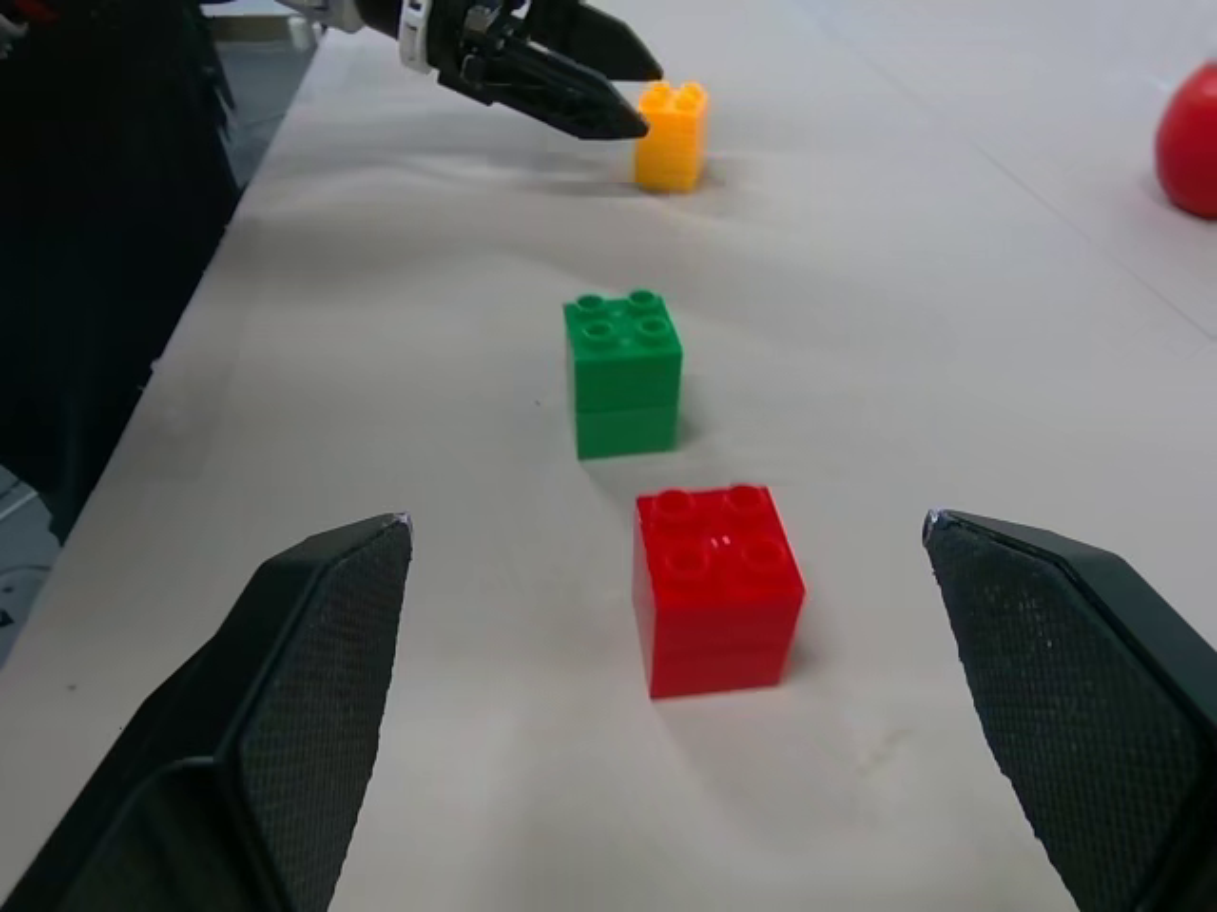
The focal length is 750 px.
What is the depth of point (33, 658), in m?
0.18
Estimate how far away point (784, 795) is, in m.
0.16
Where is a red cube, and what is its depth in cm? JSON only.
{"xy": [717, 588], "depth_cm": 14.8}
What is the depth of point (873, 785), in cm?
15.9
